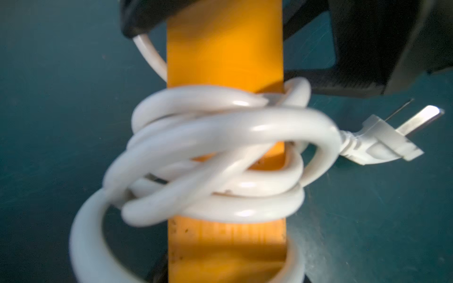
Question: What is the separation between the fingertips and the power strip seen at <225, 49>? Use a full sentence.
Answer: The distance separating the power strip seen at <225, 49> from the fingertips is 9.4 centimetres.

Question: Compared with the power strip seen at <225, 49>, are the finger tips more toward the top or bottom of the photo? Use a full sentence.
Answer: The finger tips are nearer the bottom of the photo than the power strip seen at <225, 49>.

